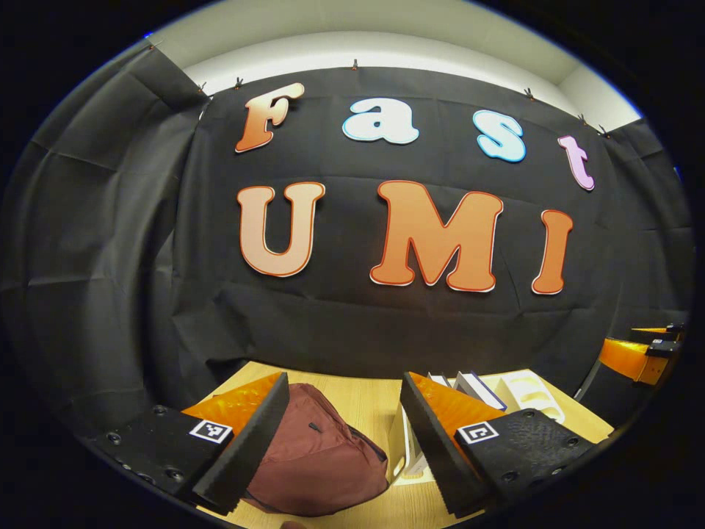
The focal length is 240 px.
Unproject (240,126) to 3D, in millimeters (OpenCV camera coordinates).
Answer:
(-408, -593, 660)

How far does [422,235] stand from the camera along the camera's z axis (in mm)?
611

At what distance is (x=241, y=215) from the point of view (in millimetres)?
663

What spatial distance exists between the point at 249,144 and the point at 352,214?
1.527ft

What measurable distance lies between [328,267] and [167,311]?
56.1 centimetres

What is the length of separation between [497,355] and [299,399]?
639 millimetres

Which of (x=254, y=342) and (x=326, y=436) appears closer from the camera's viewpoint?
(x=326, y=436)

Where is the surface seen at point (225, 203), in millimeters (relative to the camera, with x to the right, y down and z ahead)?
(-416, -231, 673)

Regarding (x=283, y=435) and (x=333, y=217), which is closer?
(x=283, y=435)

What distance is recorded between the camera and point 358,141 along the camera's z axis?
0.605 metres

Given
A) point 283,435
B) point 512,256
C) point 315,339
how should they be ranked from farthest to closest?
point 315,339 → point 512,256 → point 283,435

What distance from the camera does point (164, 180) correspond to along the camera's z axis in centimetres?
55.5

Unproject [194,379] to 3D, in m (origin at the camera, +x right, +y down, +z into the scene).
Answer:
(-0.530, 0.439, 0.568)

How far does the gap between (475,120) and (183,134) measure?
1028 mm

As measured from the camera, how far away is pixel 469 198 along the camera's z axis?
57.2cm

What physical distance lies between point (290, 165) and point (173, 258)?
51.5 centimetres

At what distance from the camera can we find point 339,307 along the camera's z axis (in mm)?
682

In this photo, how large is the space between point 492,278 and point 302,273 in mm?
560

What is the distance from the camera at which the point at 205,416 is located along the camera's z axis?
0.210ft

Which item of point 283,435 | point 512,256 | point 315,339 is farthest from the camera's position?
point 315,339

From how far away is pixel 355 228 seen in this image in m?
0.639

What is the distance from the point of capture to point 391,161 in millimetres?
602
